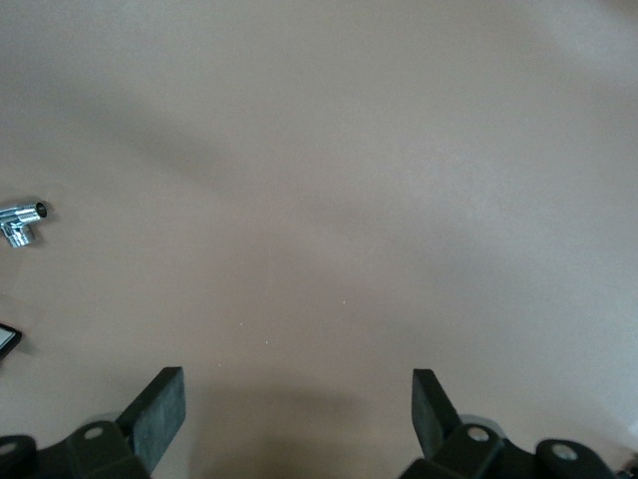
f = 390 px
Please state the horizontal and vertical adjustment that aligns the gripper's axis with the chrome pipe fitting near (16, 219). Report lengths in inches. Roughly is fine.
The alignment correction needed for the chrome pipe fitting near (16, 219) in the gripper frame is 10 inches to the left and 3 inches up.
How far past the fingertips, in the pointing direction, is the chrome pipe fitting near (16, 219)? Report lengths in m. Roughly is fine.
Moving straight along its axis, the tool tip reaches the level of the chrome pipe fitting near (16, 219) after 0.18 metres.
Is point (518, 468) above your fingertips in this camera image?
No.
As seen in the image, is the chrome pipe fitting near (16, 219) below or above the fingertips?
In the image, the chrome pipe fitting near (16, 219) is above the fingertips.
